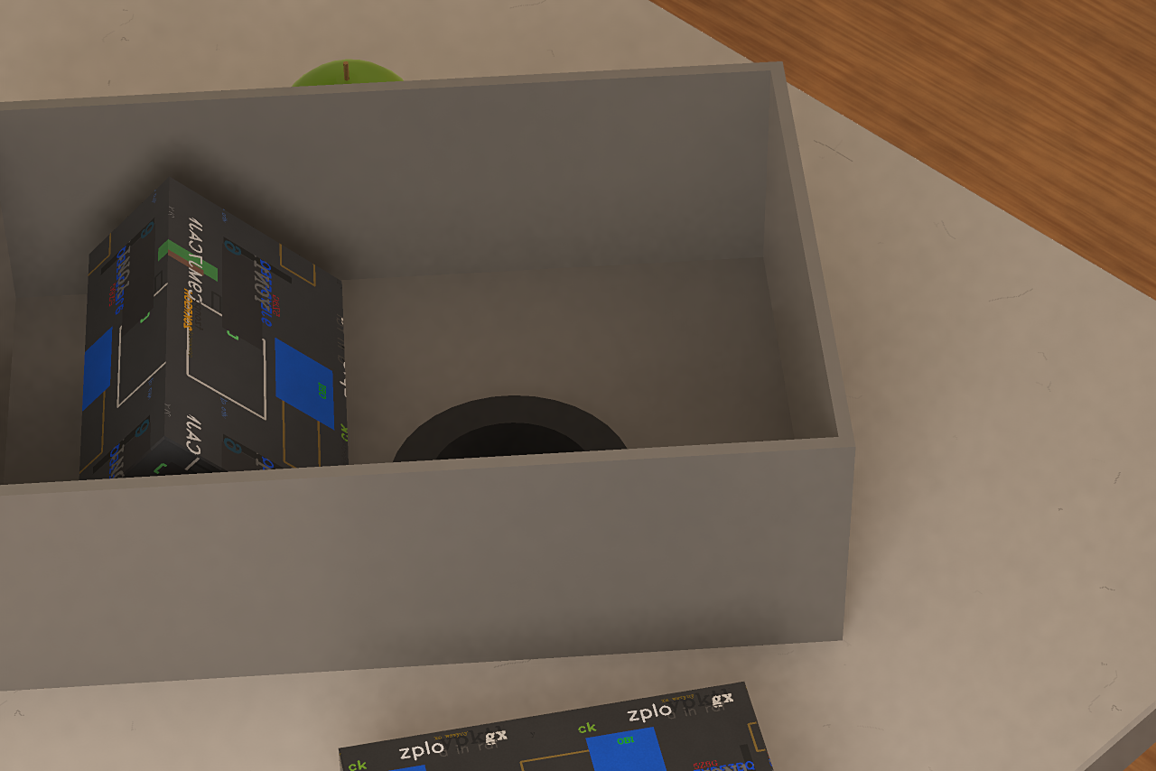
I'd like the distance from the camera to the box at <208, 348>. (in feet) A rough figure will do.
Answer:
5 ft.
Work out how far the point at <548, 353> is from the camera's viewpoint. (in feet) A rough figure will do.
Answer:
5 ft.
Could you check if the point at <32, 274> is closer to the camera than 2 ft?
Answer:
No.
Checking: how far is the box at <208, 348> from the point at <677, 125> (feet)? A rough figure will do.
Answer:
1 ft.
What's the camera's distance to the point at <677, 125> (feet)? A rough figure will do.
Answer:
5 ft.
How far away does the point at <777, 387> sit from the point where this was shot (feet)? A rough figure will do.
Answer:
5 ft.
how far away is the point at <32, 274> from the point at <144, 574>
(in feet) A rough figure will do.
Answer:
1 ft.
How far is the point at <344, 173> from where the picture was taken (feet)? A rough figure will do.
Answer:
5 ft.
